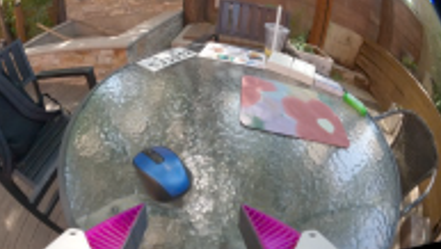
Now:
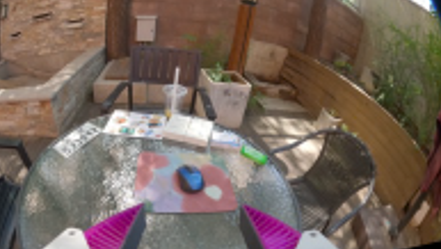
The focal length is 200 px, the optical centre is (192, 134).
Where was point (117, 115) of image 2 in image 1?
[213, 45]
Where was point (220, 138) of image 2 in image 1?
[324, 80]
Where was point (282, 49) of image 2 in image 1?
[357, 36]
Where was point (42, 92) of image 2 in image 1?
[116, 41]
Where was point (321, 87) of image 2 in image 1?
[391, 81]
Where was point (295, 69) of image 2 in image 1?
[369, 58]
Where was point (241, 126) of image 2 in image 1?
hidden
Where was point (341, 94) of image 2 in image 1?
[408, 91]
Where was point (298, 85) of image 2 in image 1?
[371, 75]
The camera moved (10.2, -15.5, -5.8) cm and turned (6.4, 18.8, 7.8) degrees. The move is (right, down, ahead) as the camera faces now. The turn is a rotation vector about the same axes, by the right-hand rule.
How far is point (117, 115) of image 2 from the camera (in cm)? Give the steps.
Same point in image 1: (213, 45)
Lens distortion: too large to triangulate
Depth: about 72.5 cm
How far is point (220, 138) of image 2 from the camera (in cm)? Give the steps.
Same point in image 1: (324, 80)
Lens distortion: too large to triangulate
Depth: about 67.9 cm
